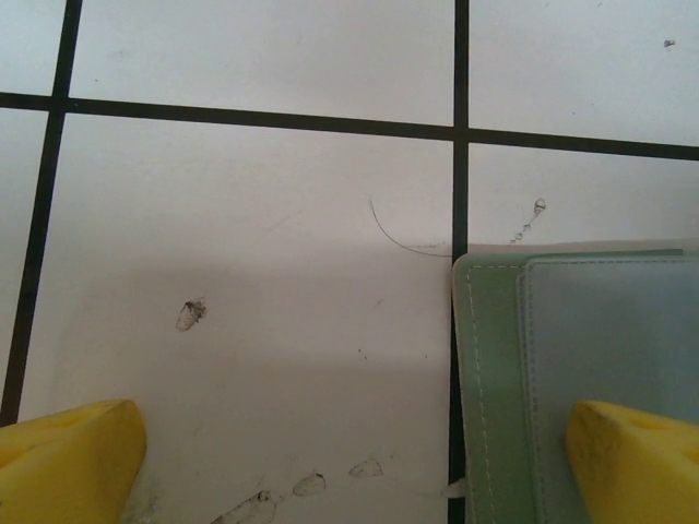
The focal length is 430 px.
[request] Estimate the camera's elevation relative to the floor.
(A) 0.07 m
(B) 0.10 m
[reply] (B) 0.10 m
